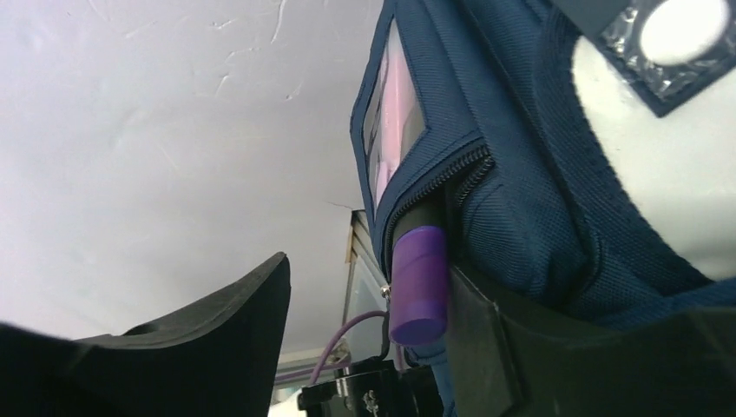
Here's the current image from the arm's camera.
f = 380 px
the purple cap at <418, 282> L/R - right
